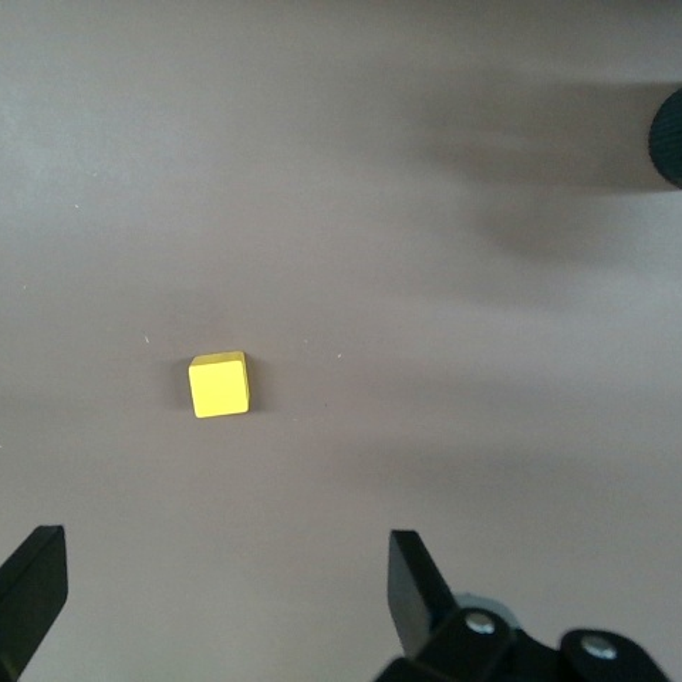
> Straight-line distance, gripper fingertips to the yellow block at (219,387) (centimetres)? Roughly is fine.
~34 cm.
